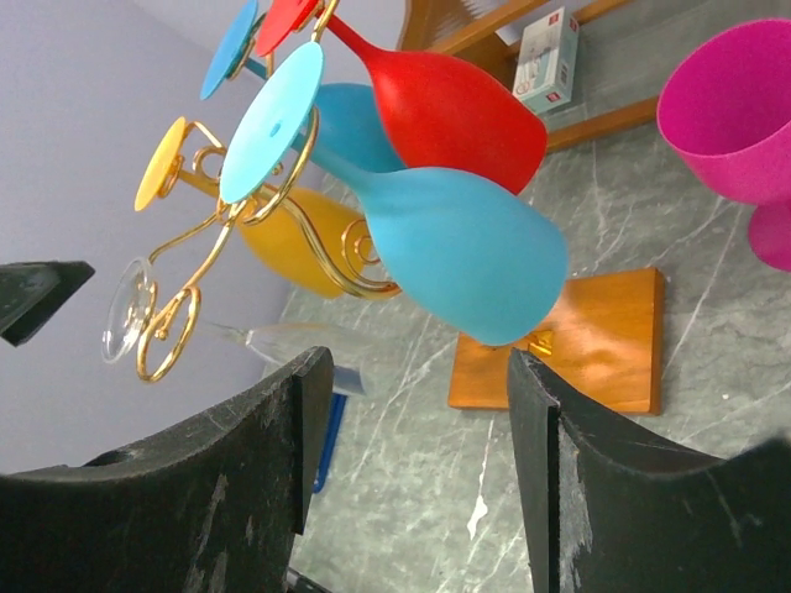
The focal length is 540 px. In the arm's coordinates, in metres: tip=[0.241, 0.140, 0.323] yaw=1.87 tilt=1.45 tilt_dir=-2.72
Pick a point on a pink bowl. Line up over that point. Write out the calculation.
Pink bowl: pixel (748, 117)
Spot straight below the gripper: (758, 502)
Gap right in the image ≈ 0.082 m
Gap up in the image ≈ 0.202 m
Image right, in the arm's axes = (cos(yaw), sin(yaw)) = (cos(1.87), sin(1.87)) = (-0.295, 0.956)
Image up, in the arm's axes = (-sin(yaw), cos(yaw)) = (-0.956, -0.295)
Move = gap right × image right + gap up × image up = 0.082 × (-0.295, 0.956) + 0.202 × (-0.956, -0.295) = (-0.217, 0.019) m
New position = tip + move = (0.241, 0.140) + (-0.217, 0.019) = (0.024, 0.159) m
Length of the move = √((-0.217)² + 0.019²) = 0.218 m
Lined up already (within 0.02 m)? 0.218 ≥ 0.02, so no
